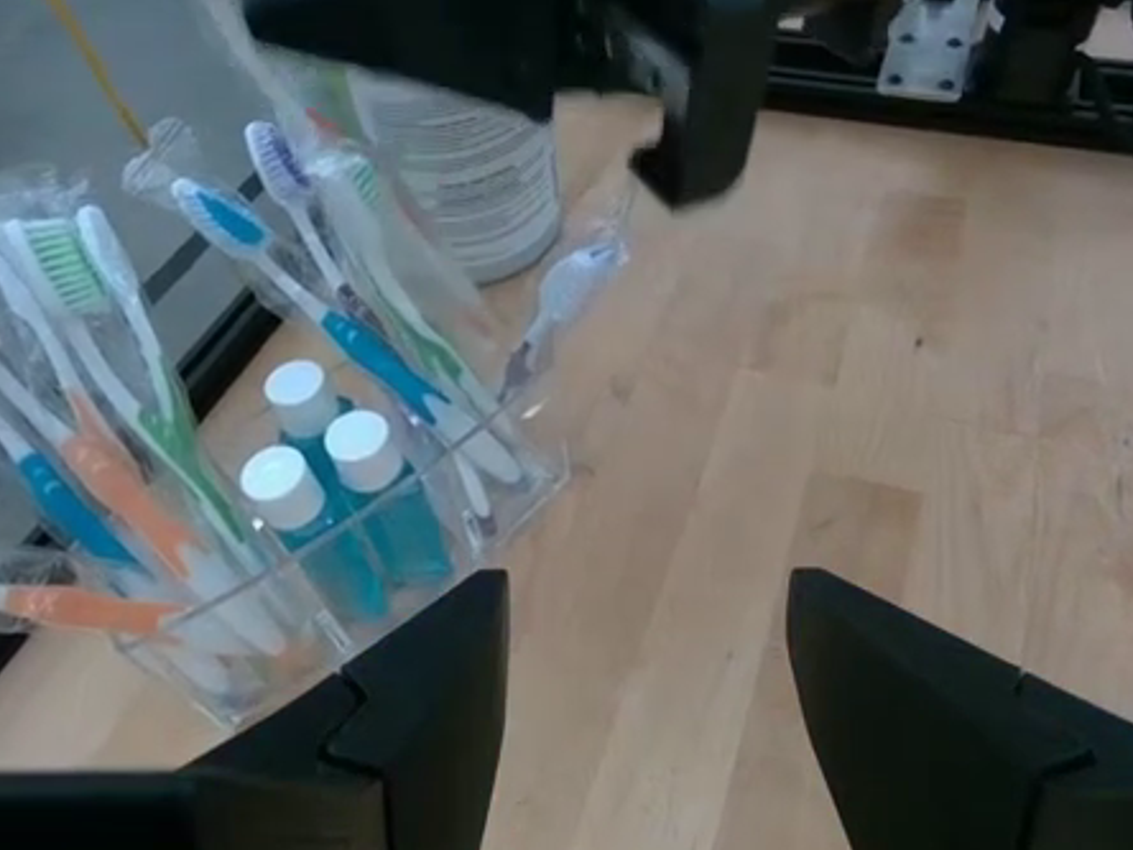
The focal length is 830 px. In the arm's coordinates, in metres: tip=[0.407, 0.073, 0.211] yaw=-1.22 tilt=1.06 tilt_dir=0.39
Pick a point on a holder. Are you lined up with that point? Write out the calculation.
Holder: at (358, 537)
Going straight down, the gripper lands: below the image
Offset right in the image ≈ -0.098 m
Offset up in the image ≈ 0.115 m
Image right, in the arm's axes = (cos(yaw), sin(yaw)) = (cos(-1.22), sin(-1.22)) = (0.344, -0.939)
Image up, in the arm's axes = (-sin(yaw), cos(yaw)) = (0.939, 0.344)
Move = offset right × image right + offset up × image up = -0.098 × (0.344, -0.939) + 0.115 × (0.939, 0.344) = (0.074, 0.132) m
New position = tip + move = (0.407, 0.073) + (0.074, 0.132) = (0.481, 0.205) m
Distance to move = √(0.074² + 0.132²) = 0.151 m
Lined up (within 0.02 m)? 0.151 ≥ 0.02, so no
